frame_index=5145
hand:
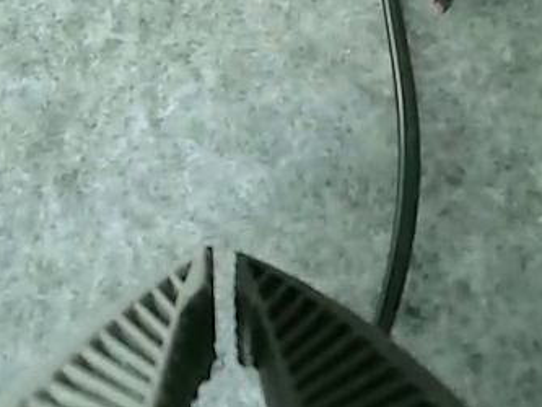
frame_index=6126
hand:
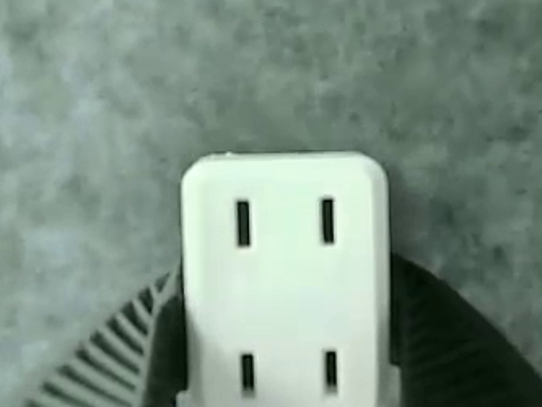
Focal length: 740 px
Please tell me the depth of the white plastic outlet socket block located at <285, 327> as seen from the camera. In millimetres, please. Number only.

103

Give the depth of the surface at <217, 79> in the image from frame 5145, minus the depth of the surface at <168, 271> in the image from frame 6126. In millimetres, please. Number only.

28

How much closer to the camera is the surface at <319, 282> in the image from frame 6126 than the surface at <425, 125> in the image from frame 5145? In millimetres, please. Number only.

38

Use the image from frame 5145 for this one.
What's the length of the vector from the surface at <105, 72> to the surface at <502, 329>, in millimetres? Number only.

92

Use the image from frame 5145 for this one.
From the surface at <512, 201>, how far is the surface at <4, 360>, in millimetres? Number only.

104

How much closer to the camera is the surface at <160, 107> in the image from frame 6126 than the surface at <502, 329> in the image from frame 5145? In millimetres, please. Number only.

24

